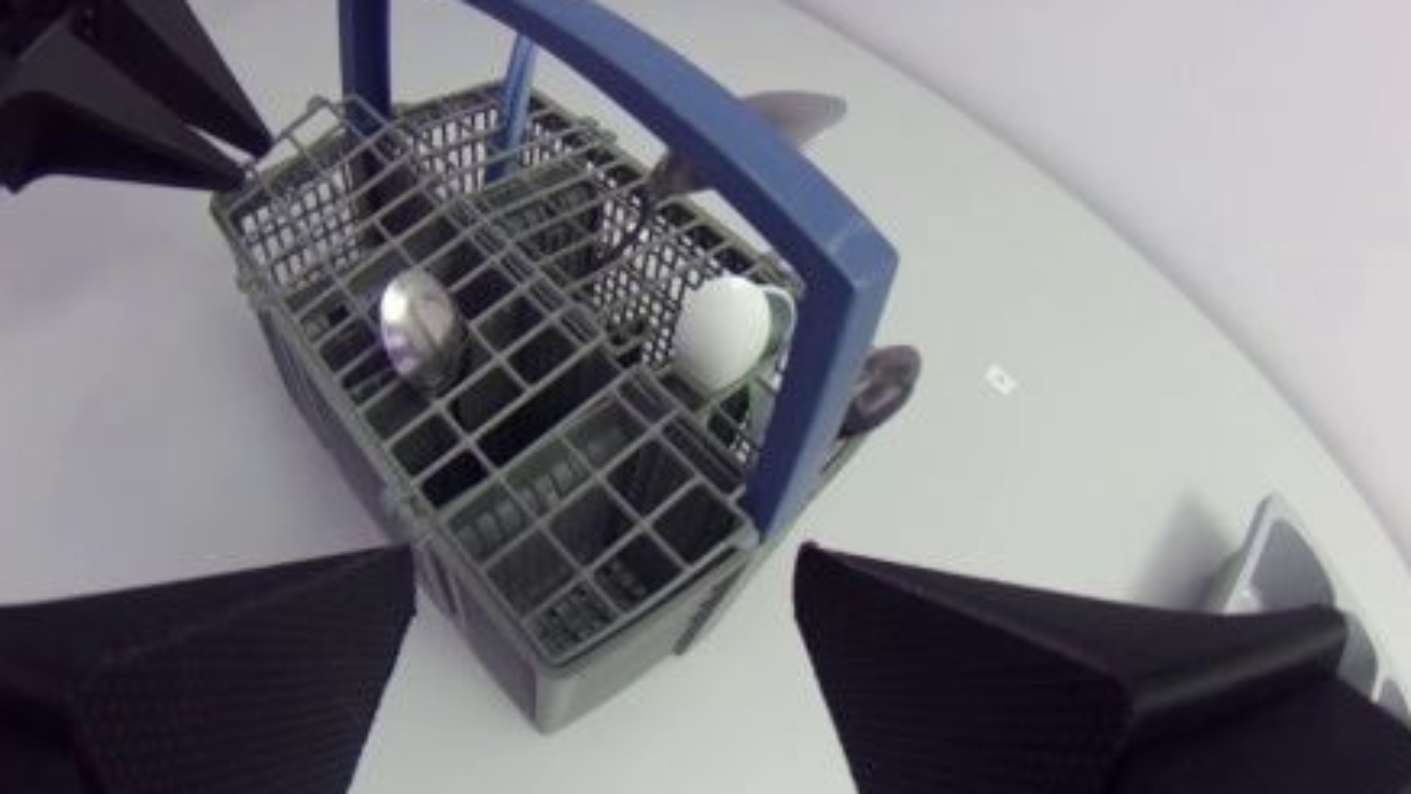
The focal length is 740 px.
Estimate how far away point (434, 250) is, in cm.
24.4
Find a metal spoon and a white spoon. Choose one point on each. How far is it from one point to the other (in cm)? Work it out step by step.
Metal spoon: pixel (418, 321), depth ≈ 19.0 cm
White spoon: pixel (724, 330), depth ≈ 20.3 cm
Difference across the image ≈ 8.3 cm
Depth difference = 20.3 - 19.0 = 1.3 cm
Distance = √(difference across the image² + depth difference²) = √(8.3² + 1.3²) = 8.4 cm
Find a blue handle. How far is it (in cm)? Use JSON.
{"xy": [676, 104], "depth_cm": 13.6}
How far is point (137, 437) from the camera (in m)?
0.312
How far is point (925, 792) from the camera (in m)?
0.066
